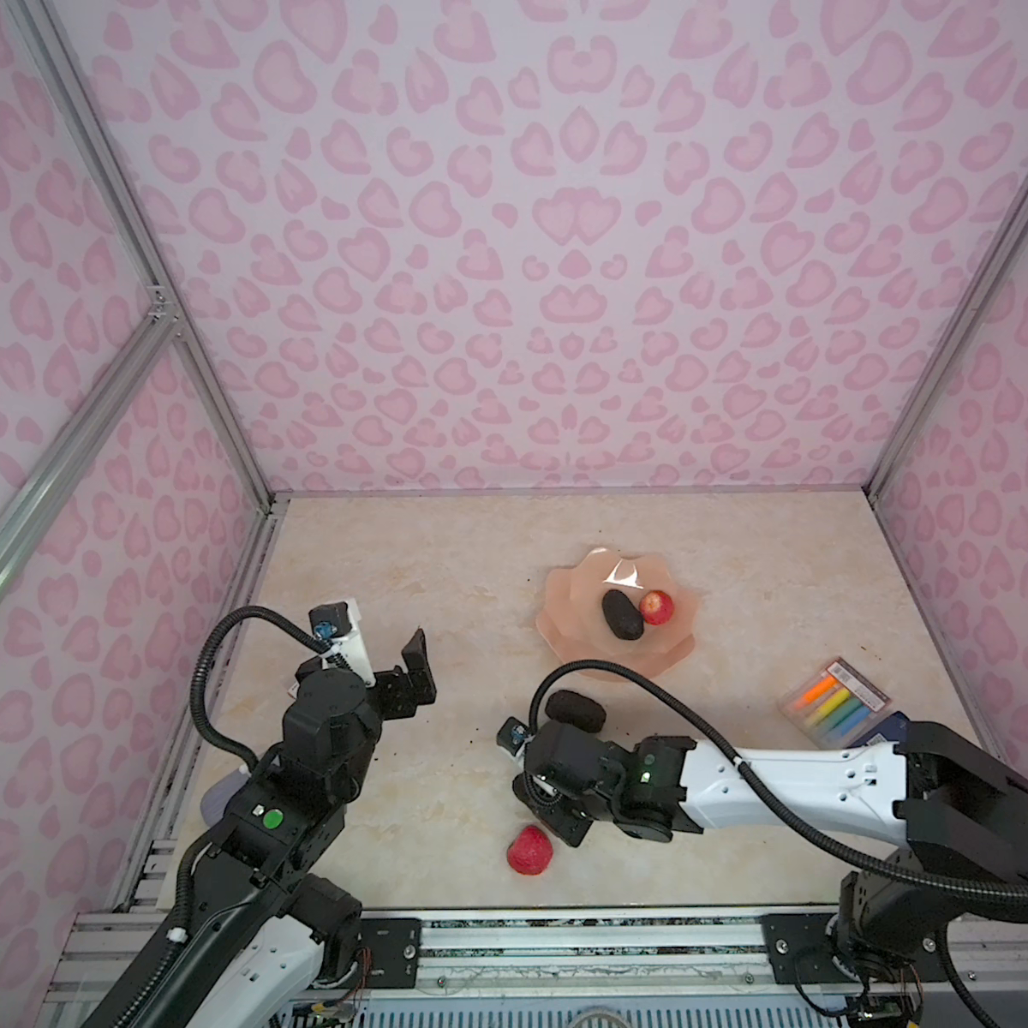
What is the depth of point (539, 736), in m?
0.659
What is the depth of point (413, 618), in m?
1.064
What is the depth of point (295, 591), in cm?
109.8
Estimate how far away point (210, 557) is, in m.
1.106
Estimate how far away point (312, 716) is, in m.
0.523
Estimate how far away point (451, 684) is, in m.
0.987
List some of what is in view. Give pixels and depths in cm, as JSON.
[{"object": "aluminium base rail", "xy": [720, 954], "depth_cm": 76.0}]
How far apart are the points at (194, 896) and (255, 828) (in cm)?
5.8
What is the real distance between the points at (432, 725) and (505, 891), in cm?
24.6
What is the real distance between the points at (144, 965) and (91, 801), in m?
0.461
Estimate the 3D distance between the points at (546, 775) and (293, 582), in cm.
68.5
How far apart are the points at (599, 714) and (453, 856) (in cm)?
26.8
